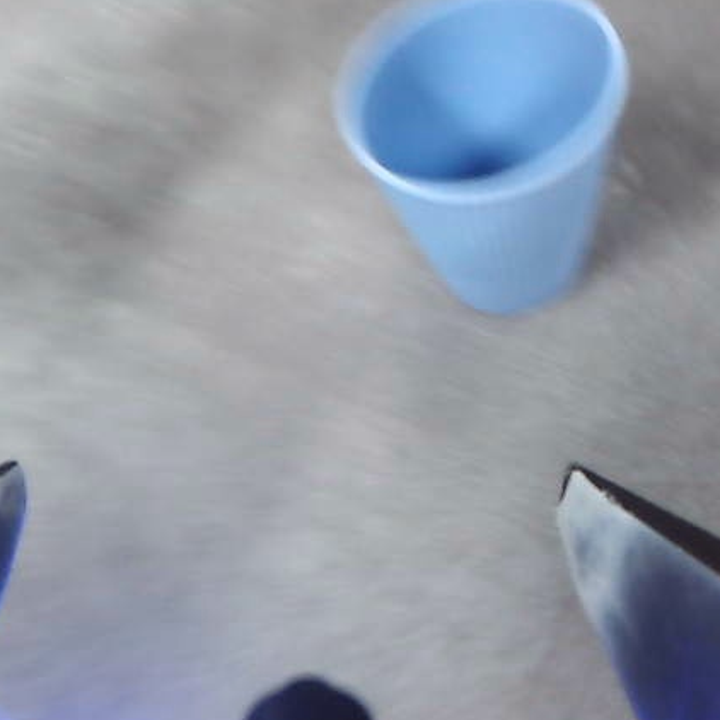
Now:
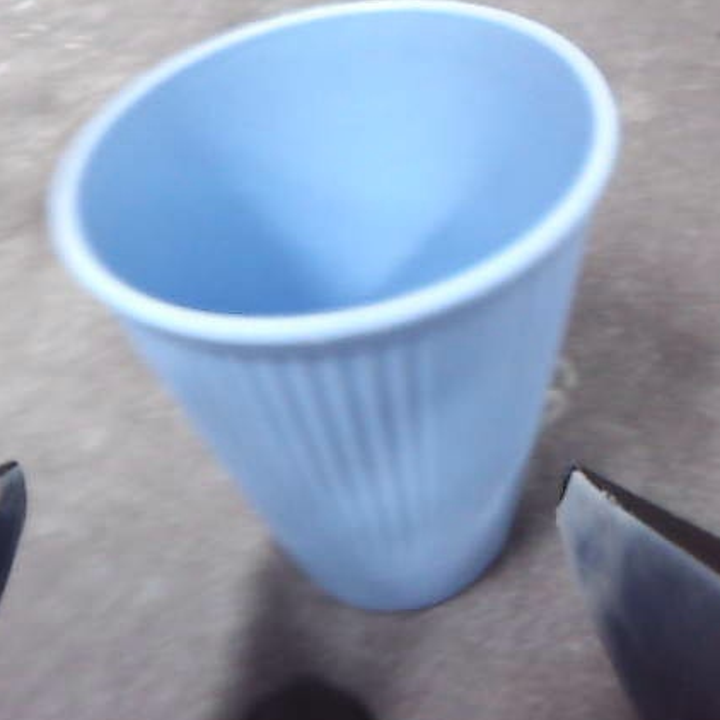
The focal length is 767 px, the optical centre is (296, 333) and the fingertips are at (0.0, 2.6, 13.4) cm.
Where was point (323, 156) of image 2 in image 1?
[467, 74]
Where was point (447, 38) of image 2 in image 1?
[533, 15]
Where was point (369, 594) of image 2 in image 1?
[489, 306]
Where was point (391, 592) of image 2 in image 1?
[500, 305]
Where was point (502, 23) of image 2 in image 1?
[562, 1]
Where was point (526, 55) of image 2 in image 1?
[574, 23]
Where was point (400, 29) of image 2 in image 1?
[510, 11]
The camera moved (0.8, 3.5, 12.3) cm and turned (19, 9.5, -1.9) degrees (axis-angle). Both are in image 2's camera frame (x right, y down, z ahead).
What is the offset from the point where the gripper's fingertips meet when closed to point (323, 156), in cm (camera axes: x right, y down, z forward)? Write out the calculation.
Match in image 1: (467, 74)
Lens distortion: small
Without the rotation = (467, 74) rotated by (-19, -9.5, 1.9) degrees = (335, 344)
Disparity in y = 344 - 156 = 188 px
Pixels from centre = 344 - 333 = 11 px
Depth = (focal length · move down - pixels from centre · move ahead) / disparity = (767 · 3.5 - 11 · 12.3) / 188 = (2684.5 - 135.3) / 188 = 2549.2 / 188 = 13.6 cm
Right of the camera = (x - centre x) · depth / focal length = (323 - 296) · 13.6 / 767 = 0.5 cm
Down from the camera = (y - centre y) · depth / focal length = (156 - 333) · 13.6 / 767 = -3.1 cm
From the fingertips = (right, down, depth) - fingertips = (0.5, -3.1, 13.6) - (0.0, 2.6, 13.4) = (0.5, -5.7, 0.2) cm
Is that point where the fingertips would close? no
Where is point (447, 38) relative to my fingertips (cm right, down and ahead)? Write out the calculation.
Match in image 1: (533, 15)
Lens distortion: small
Without the rotation = (533, 15) rotated by (-19, -9.5, 1.9) degrees = (392, 297)
Disparity in y = 297 - 38 = 259 px
Pixels from centre = 297 - 333 = -36 px
Depth = (focal length · move down - pixels from centre · move ahead) / disparity = (767 · 3.5 - (-36) · 12.3) / 259 = (2684.5 - (-442.8)) / 259 = 3127.3 / 259 = 12.1 cm
Right of the camera = (x - centre x) · depth / focal length = (447 - 296) · 12.1 / 767 = 2.4 cm
Down from the camera = (y - centre y) · depth / focal length = (38 - 333) · 12.1 / 767 = -4.7 cm
From the fingertips = (right, down, depth) - fingertips = (2.4, -4.7, 12.1) - (0.0, 2.6, 13.4) = (2.4, -7.3, -1.3) cm
Is that point where the fingertips would close? no
